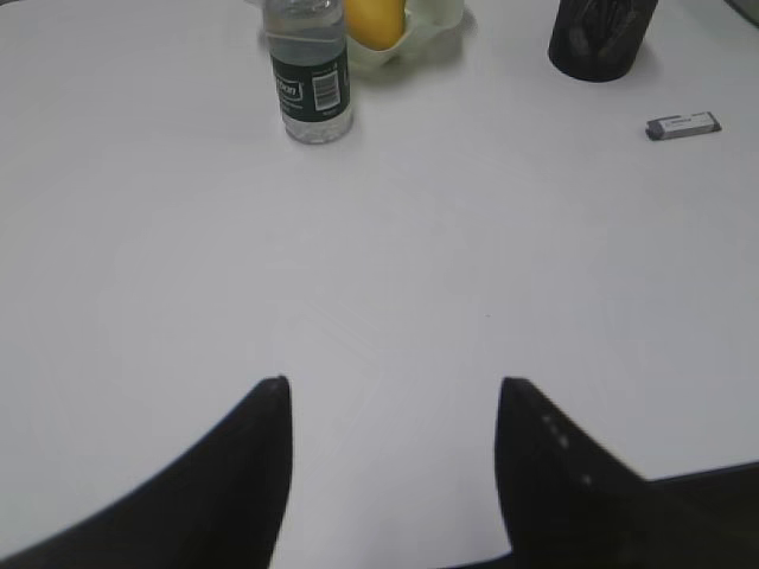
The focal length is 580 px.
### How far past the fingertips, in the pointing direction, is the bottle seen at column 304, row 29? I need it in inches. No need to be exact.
About 13 in.

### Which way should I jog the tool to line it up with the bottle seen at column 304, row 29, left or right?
Left.

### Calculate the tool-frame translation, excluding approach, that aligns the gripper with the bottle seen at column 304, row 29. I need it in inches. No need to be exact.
Left: 2 in and up: 3 in.

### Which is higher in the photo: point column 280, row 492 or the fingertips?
The fingertips.

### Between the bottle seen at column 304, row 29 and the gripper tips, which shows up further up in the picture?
The bottle seen at column 304, row 29.

